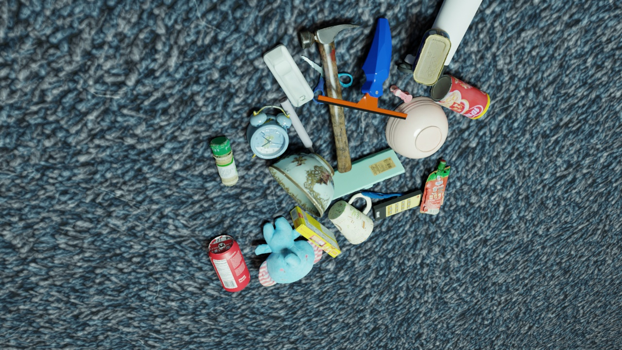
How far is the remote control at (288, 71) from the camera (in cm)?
89.8
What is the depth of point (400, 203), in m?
1.16
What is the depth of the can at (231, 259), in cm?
110.5
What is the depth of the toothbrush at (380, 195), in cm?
114.4
